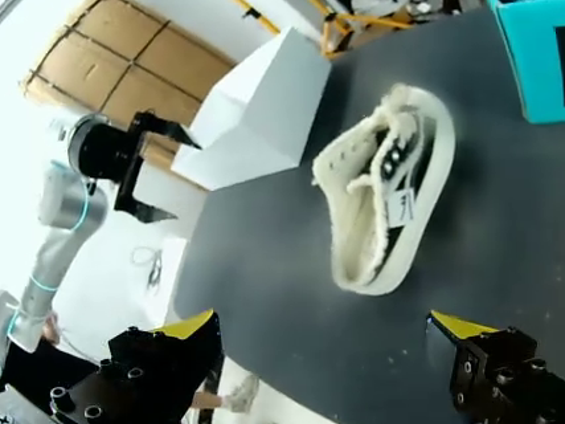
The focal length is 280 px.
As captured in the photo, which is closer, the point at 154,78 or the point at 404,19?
the point at 154,78

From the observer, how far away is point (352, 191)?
298 millimetres

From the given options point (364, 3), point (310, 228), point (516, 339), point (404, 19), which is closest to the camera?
point (516, 339)

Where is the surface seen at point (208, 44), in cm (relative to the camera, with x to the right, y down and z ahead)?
(-50.4, -104.8, 150.9)

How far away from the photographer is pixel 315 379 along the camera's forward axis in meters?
0.30

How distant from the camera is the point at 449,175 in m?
0.28

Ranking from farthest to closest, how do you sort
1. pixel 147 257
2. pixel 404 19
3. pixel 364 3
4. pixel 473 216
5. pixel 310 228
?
pixel 364 3 > pixel 404 19 > pixel 147 257 > pixel 310 228 > pixel 473 216

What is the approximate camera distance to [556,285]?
14.6 centimetres

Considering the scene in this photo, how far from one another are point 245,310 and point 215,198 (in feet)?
1.23

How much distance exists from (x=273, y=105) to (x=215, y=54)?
4.537 feet

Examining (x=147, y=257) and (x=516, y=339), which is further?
(x=147, y=257)

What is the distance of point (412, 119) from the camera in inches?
10.57

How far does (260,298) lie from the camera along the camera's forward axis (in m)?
0.44

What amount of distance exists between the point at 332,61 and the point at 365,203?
46.2 cm

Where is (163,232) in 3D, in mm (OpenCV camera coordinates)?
(-680, 110, 1493)

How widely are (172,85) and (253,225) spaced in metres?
1.26

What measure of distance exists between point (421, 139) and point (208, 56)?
1646 millimetres

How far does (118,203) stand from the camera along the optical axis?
32.5cm

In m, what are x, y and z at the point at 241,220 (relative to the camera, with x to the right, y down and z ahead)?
(-0.087, 0.018, 0.588)

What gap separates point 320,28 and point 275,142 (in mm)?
2052

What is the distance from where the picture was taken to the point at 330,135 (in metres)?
0.48

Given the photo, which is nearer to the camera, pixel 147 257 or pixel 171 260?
pixel 171 260

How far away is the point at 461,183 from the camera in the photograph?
260 millimetres
